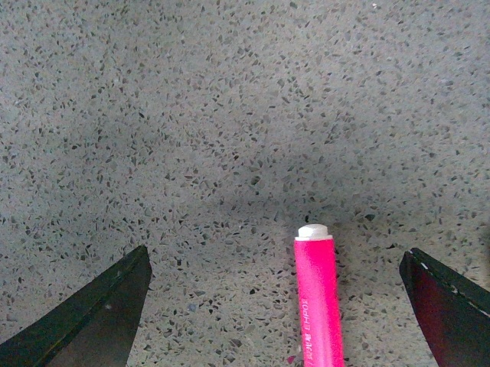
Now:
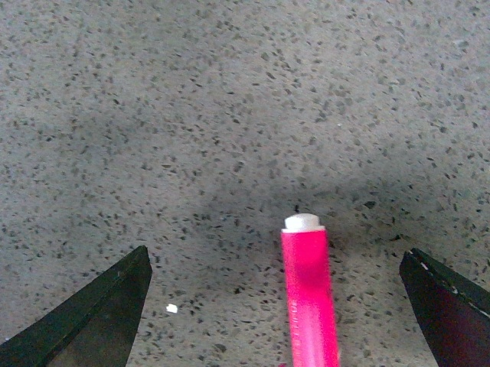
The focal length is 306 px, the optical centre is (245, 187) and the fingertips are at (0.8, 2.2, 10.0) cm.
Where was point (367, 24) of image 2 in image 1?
[370, 59]
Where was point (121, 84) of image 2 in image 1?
[146, 99]
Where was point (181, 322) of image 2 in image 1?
[200, 319]
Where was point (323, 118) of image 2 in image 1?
[331, 140]
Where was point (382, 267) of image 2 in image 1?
[379, 271]
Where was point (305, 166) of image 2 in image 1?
[315, 182]
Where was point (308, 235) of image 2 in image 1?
[318, 243]
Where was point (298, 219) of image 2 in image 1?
[309, 228]
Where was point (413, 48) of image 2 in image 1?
[409, 84]
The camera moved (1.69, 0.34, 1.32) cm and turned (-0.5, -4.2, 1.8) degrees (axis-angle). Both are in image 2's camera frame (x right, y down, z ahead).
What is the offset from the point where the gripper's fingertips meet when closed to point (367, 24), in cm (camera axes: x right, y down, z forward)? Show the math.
Same point in image 1: (370, 59)
Lens distortion: small
Without the rotation = (370, 59) rotated by (0.5, 4.2, -1.8) degrees = (393, 47)
Disparity in x = 393 − 367 = 26 px
Pixels from centre = 393 − 245 = 148 px
Depth = (focal length × move right − pixels from centre × move ahead) / disparity = (306 × 1.69 − 148 × 1.32) / 26 = (517.14 − 195.36) / 26 = 321.78 / 26 = 12.4 cm
Right of the camera = (x − centre x) × depth / focal length = (367 − 245) × 12.4 / 306 = 4.9 cm
Down from the camera = (y − centre y) × depth / focal length = (24 − 187) × 12.4 / 306 = -6.6 cm
From the fingertips = (right, down, depth) − fingertips = (4.9, -6.6, 12.4) − (0.8, 2.2, 10.0) = (4.1, -8.8, 2.4) cm
Is that point where the fingertips would close? no
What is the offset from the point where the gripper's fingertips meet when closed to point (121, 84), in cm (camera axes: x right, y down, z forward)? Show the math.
Same point in image 1: (146, 99)
Lens distortion: small
Without the rotation = (146, 99) rotated by (0.5, 4.2, -1.8) degrees = (167, 101)
Disparity in x = 167 − 121 = 46 px
Pixels from centre = 167 − 245 = -78 px
Depth = (focal length × move right − pixels from centre × move ahead) / disparity = (306 × 1.69 − (-78) × 1.32) / 46 = (517.14 − (-102.96)) / 46 = 620.1 / 46 = 13.5 cm
Right of the camera = (x − centre x) × depth / focal length = (121 − 245) × 13.5 / 306 = -5.5 cm
Down from the camera = (y − centre y) × depth / focal length = (84 − 187) × 13.5 / 306 = -4.5 cm
From the fingertips = (right, down, depth) − fingertips = (-5.5, -4.5, 13.5) − (0.8, 2.2, 10.0) = (-6.3, -6.7, 3.5) cm
Is that point where the fingertips would close? no
